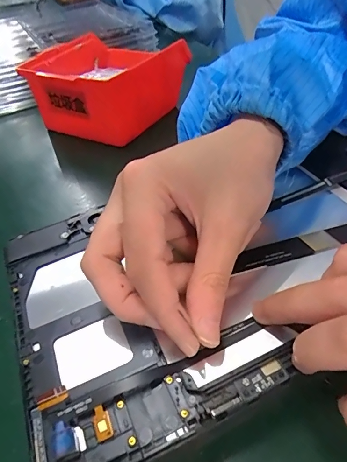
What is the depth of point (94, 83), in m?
0.36
